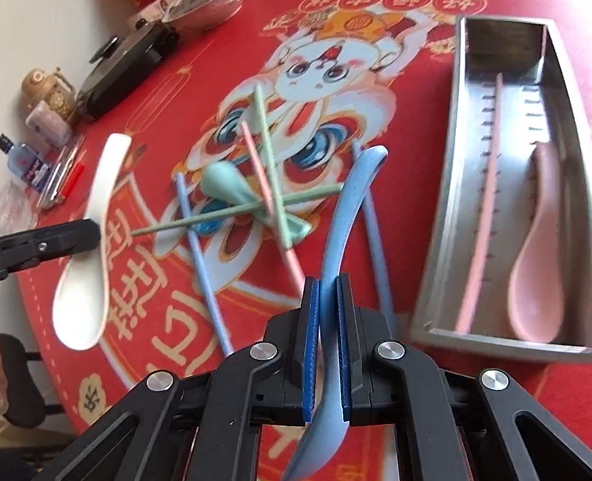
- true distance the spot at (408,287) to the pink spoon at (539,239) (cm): 8.9
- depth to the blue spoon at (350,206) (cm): 12.8
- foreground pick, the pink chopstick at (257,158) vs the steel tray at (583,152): steel tray
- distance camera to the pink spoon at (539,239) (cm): 16.0
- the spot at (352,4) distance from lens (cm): 36.6
